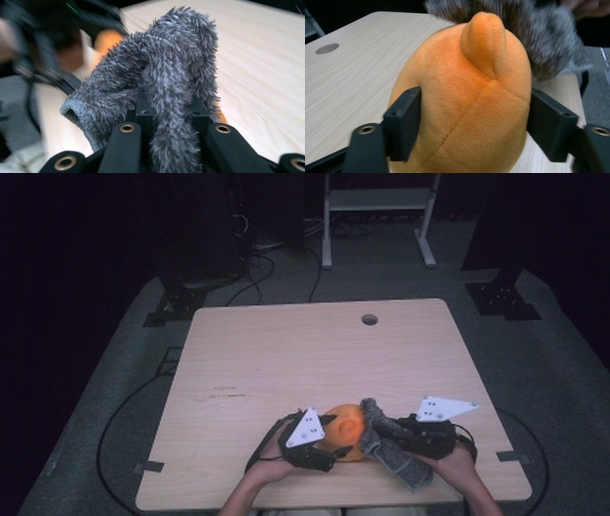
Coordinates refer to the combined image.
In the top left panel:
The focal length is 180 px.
### is pixel <298, 86> behind the grey fuzzy sock at <166, 71> depth-wise
Yes or no?
yes

### What's the z-distance of pixel <121, 4> from the camera? Reply in plain English.
It's 0.635m away.

### What is the distance between the camera and pixel <115, 64>? Reply in plain English.
The camera is 0.090m from pixel <115, 64>.

### What is the distance between the camera and pixel <224, 9>? Reply in plain English.
Roughly 0.504m.

### I want to know how far the grey fuzzy sock at <166, 71> is from pixel <115, 64>. Reply in plain English.
Roughly 0.028m.

### How far away does pixel <34, 130> sit from the point where this was shot? Reply in plain English.
Its depth is about 1.067m.

### What depth would a depth sensor at the camera report for pixel <152, 107>? Reply in plain English.
It's 0.078m away.

### Give me the range from the camera to pixel <268, 97>. Reply in plain English.
Its depth is about 0.255m.

